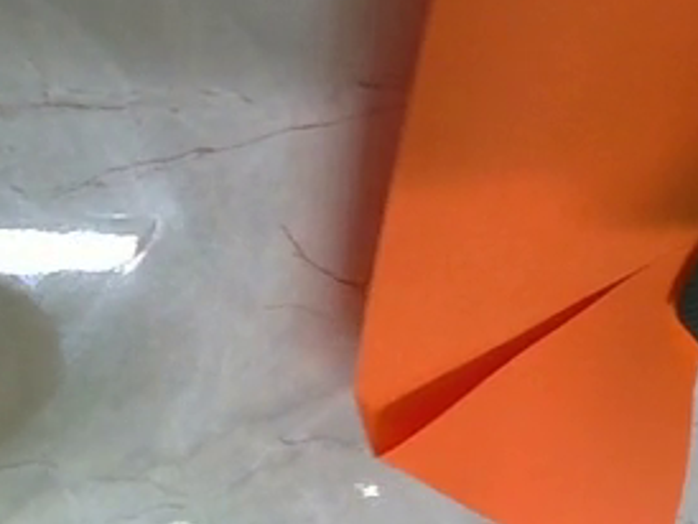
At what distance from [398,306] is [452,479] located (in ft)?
0.122

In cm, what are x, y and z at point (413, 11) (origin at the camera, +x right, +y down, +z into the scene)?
(0.7, -2.6, 10.1)

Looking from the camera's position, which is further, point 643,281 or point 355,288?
point 643,281

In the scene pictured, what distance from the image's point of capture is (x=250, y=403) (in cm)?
11.7

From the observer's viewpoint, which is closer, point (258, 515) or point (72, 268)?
point (72, 268)

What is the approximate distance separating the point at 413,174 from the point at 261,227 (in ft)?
0.062

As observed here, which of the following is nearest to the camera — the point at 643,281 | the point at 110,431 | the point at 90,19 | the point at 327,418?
the point at 90,19

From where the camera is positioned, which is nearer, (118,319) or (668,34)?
(118,319)

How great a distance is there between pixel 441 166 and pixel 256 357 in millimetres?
30

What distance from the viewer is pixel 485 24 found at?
0.106 m

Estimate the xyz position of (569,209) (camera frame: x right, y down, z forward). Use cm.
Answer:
(2.9, -0.7, 13.1)

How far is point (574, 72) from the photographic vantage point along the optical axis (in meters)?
0.117

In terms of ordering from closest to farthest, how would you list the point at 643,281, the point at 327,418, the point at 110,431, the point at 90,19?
the point at 90,19 → the point at 110,431 → the point at 327,418 → the point at 643,281

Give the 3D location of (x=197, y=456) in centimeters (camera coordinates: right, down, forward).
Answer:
(-1.7, 2.2, 11.7)

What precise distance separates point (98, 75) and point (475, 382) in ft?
0.241

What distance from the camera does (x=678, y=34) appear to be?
0.124 metres

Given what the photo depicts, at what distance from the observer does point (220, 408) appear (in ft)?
0.377

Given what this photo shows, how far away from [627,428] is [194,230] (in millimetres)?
102

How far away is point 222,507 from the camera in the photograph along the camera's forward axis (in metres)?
0.125

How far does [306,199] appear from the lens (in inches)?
4.17

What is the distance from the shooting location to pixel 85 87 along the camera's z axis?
8.5cm

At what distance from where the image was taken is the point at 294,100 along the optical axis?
0.098m
